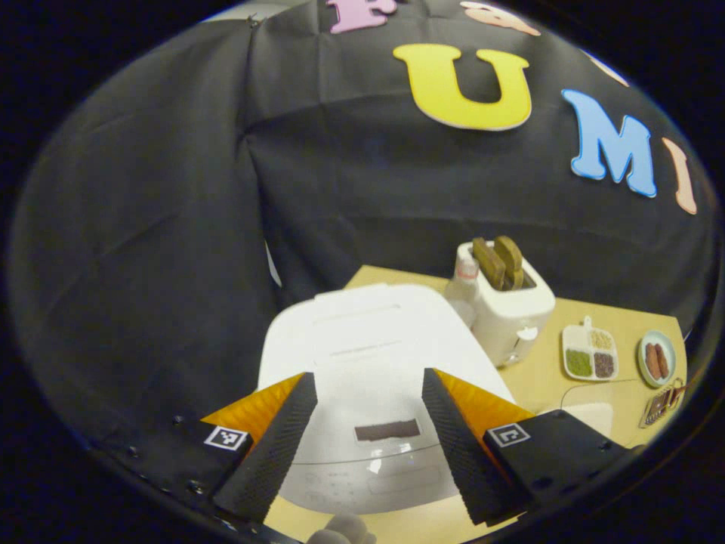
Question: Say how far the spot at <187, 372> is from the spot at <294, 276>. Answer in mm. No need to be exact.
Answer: 398 mm

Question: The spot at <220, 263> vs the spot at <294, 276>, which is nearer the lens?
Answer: It looks like the spot at <220, 263> is nearer.

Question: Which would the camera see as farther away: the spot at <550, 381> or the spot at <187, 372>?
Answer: I'd go with the spot at <187, 372>.

